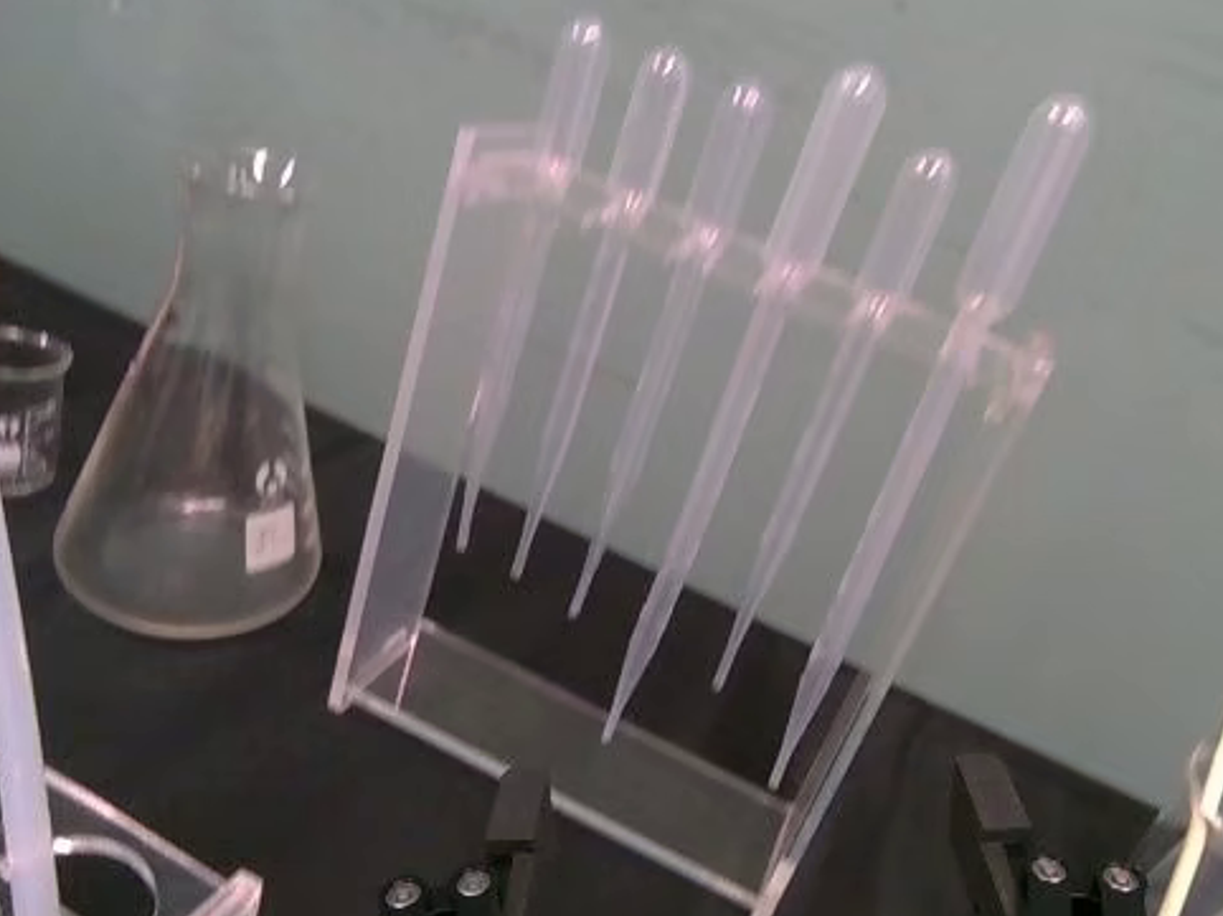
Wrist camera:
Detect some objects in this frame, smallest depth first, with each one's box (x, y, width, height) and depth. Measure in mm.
1. plastic transfer pipette: [604, 66, 282, 675]; 223 mm
2. plastic transfer pipette: [713, 150, 244, 540]; 229 mm
3. plastic transfer pipette: [769, 96, 322, 693]; 229 mm
4. plastic transfer pipette: [568, 84, 203, 533]; 233 mm
5. plastic transfer pipette: [513, 48, 175, 531]; 249 mm
6. plastic transfer pipette: [457, 18, 149, 533]; 254 mm
7. glass Erlenmeyer flask: [53, 147, 267, 492]; 314 mm

